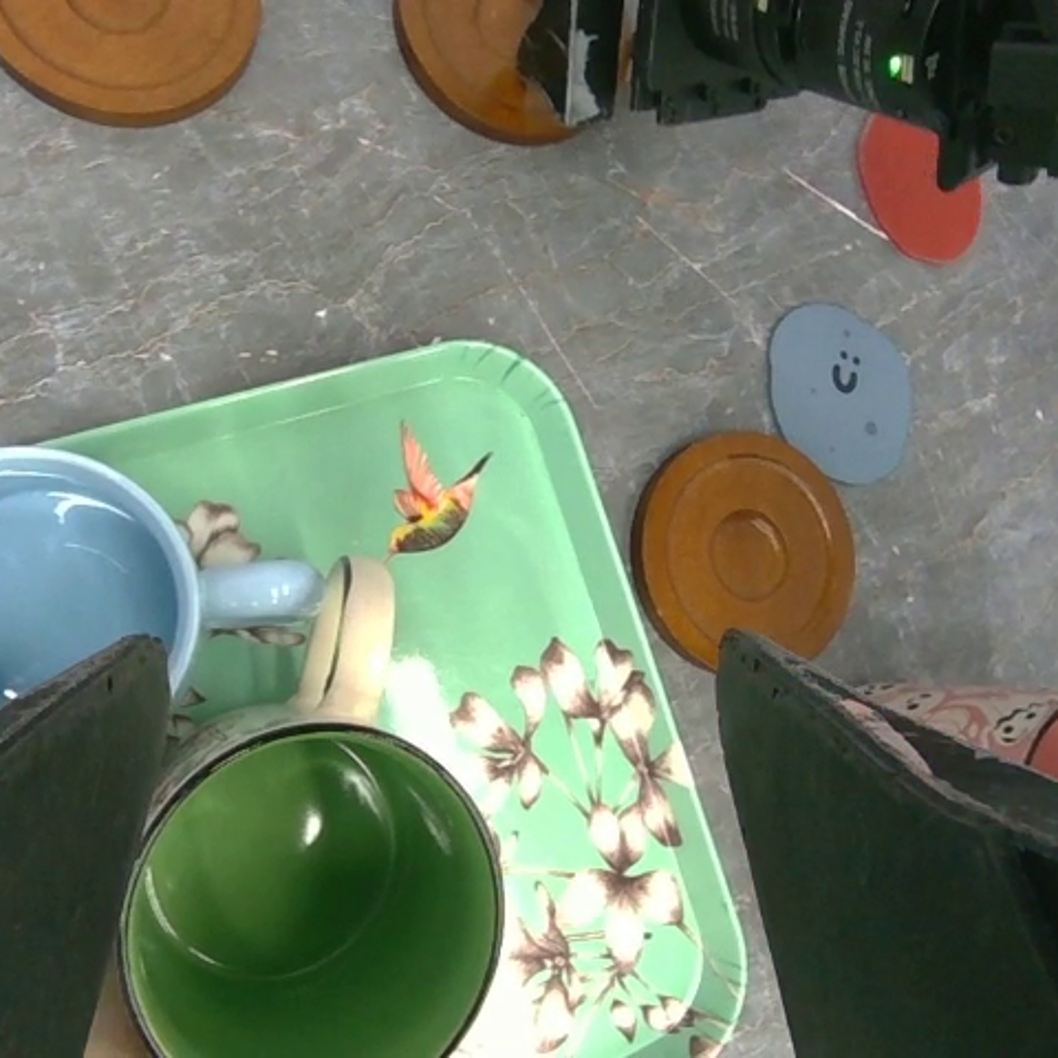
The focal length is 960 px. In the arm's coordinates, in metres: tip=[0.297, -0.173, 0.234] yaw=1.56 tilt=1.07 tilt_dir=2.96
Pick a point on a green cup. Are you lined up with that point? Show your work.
Green cup: at (314, 909)
Where the gripper would land, going straight down: (306, 669)
Gap right in the picture ~ 0.014 m
Gap up in the picture ~ -0.084 m
Picture right, in the arm's axes = (cos(yaw), sin(yaw)) = (cos(1.56), sin(1.56)) = (0.011, 1.000)
Picture up, in the arm's axes = (-sin(yaw), cos(yaw)) = (-1.000, 0.011)
Move = gap right * picture right + gap up * picture up = 0.014 * (0.011, 1.000) + (-0.084) * (-1.000, 0.011) = (0.084, 0.013) m
New position = tip + move = (0.297, -0.173) + (0.084, 0.013) = (0.381, -0.160) m
Distance to move = sqrt(0.084**2 + 0.013**2) = 0.085 m
Lined up (within 0.02 m)? 0.085 >= 0.02, so no
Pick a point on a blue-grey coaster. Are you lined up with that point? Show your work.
Blue-grey coaster: at (840, 369)
Where the gripper would land, going straight down: (306, 669)
Gap right in the picture ~ 0.265 m
Gap up in the picture ~ 0.143 m
Picture right, in the arm's axes = (cos(yaw), sin(yaw)) = (cos(1.56), sin(1.56)) = (0.011, 1.000)
Picture up, in the arm's axes = (-sin(yaw), cos(yaw)) = (-1.000, 0.011)
Move = gap right * picture right + gap up * picture up = 0.265 * (0.011, 1.000) + 0.143 * (-1.000, 0.011) = (-0.140, 0.267) m
New position = tip + move = (0.297, -0.173) + (-0.140, 0.267) = (0.157, 0.094) m
Distance to move = sqrt((-0.140)**2 + 0.267**2) = 0.301 m
Lined up (within 0.02 m)? 0.301 >= 0.02, so no
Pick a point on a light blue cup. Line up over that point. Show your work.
Light blue cup: at (23, 563)
Where the gripper would land, going straight down: (306, 669)
Gap right in the picture ~ -0.089 m
Gap up in the picture ~ 0.038 m
Picture right, in the arm's axes = (cos(yaw), sin(yaw)) = (cos(1.56), sin(1.56)) = (0.011, 1.000)
Picture up, in the arm's axes = (-sin(yaw), cos(yaw)) = (-1.000, 0.011)
Move = gap right * picture right + gap up * picture up = -0.089 * (0.011, 1.000) + 0.038 * (-1.000, 0.011) = (-0.039, -0.089) m
New position = tip + move = (0.297, -0.173) + (-0.039, -0.089) = (0.258, -0.262) m
Distance to move = sqrt((-0.039)**2 + (-0.089)**2) = 0.097 m
Already lined up (within 0.02 m)? 0.097 >= 0.02, so no
